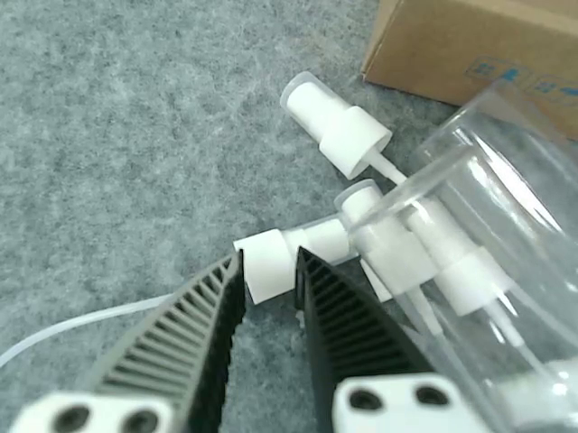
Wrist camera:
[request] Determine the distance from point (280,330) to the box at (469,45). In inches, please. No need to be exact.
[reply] ~5 inches
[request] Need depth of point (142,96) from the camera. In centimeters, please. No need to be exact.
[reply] ~17 centimeters
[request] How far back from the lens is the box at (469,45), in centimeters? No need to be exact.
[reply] ~14 centimeters
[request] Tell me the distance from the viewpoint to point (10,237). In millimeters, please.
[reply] ~163 millimeters
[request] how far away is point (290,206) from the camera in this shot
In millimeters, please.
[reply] ~167 millimeters
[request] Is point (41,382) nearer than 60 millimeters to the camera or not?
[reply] no
